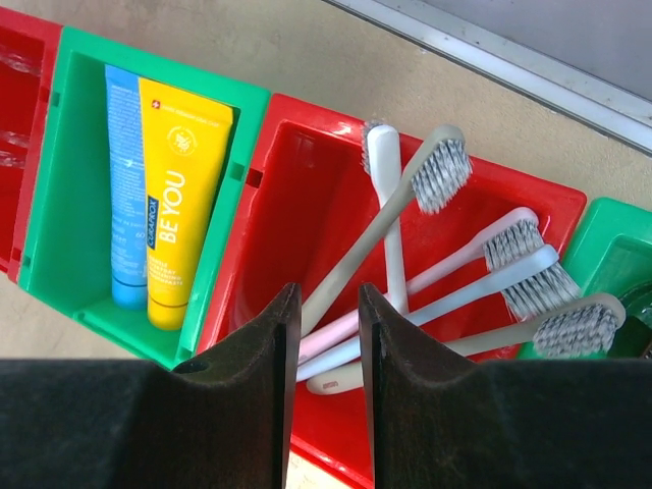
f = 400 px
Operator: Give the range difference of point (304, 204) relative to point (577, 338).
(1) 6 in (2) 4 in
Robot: (2) 4 in
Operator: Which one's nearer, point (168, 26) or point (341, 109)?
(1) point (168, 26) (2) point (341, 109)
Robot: (2) point (341, 109)
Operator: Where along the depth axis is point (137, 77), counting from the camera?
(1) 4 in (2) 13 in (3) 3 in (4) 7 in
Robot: (4) 7 in
